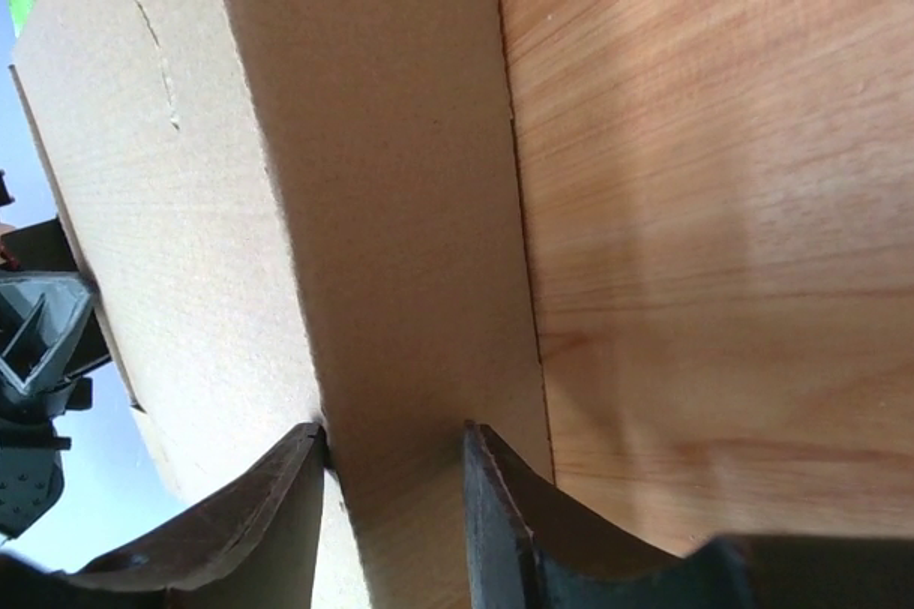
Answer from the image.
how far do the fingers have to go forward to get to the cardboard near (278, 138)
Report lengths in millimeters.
17
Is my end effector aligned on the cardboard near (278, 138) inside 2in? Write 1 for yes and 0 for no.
0
